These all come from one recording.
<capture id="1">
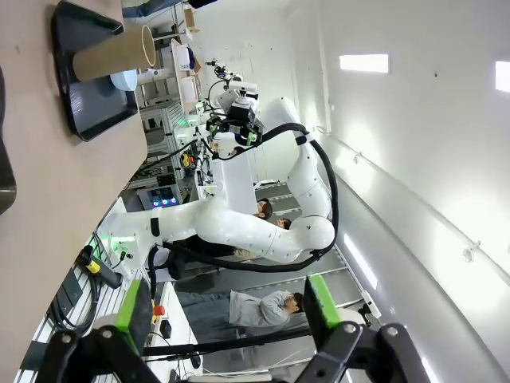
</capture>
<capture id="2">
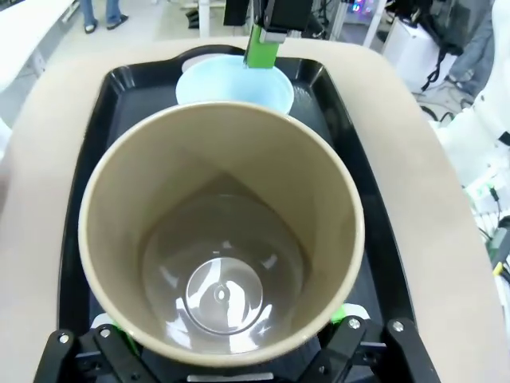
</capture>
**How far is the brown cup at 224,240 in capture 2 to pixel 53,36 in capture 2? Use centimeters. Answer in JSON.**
{"result_cm": 310.0}

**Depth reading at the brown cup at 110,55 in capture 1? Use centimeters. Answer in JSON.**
{"result_cm": 45.0}

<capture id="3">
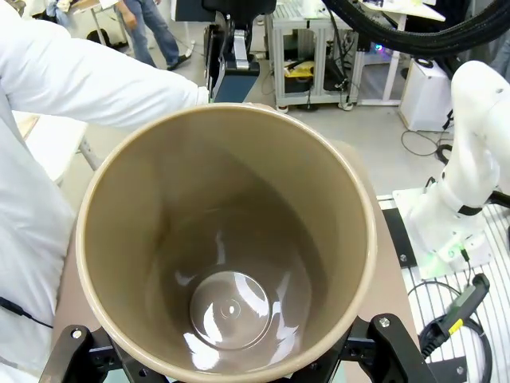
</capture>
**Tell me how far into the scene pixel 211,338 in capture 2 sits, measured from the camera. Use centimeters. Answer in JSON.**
{"result_cm": 14.5}

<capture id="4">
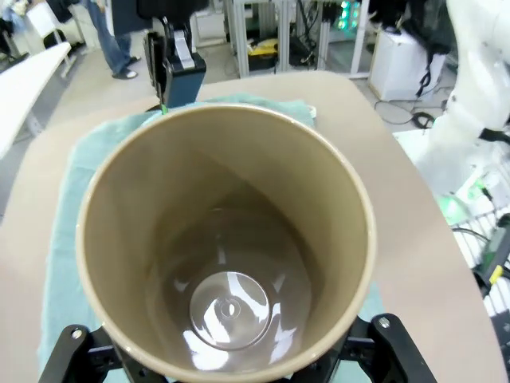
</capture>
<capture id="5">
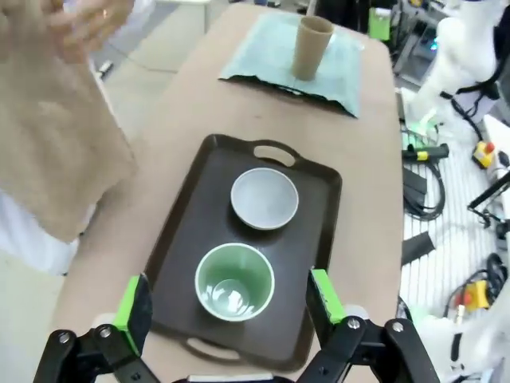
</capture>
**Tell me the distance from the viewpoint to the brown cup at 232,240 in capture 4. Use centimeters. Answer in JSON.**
{"result_cm": 15.6}

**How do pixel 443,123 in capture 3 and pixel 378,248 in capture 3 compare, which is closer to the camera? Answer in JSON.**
{"result": "pixel 378,248 in capture 3"}

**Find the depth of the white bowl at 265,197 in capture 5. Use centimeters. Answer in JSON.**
{"result_cm": 52.5}

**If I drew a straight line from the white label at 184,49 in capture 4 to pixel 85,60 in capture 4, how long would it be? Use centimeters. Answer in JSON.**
{"result_cm": 344.2}

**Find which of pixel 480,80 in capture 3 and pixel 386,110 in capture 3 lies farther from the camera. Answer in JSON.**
{"result": "pixel 386,110 in capture 3"}

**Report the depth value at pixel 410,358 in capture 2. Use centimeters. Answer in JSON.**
{"result_cm": 7.2}

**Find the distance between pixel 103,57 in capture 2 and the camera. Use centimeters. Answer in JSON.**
{"result_cm": 38.1}

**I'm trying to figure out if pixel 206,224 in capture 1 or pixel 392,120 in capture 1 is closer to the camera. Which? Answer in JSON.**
{"result": "pixel 206,224 in capture 1"}

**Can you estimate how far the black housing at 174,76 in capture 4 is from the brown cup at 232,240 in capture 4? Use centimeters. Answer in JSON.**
{"result_cm": 13.2}

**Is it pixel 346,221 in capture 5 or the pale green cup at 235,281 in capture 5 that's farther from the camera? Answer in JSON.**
{"result": "pixel 346,221 in capture 5"}

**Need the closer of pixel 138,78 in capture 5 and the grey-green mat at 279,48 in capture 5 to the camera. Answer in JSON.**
{"result": "grey-green mat at 279,48 in capture 5"}

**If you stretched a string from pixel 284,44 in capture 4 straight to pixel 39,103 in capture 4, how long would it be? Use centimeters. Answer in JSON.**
{"result_cm": 237.8}

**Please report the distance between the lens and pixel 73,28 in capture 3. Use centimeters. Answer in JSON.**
{"result_cm": 282.5}

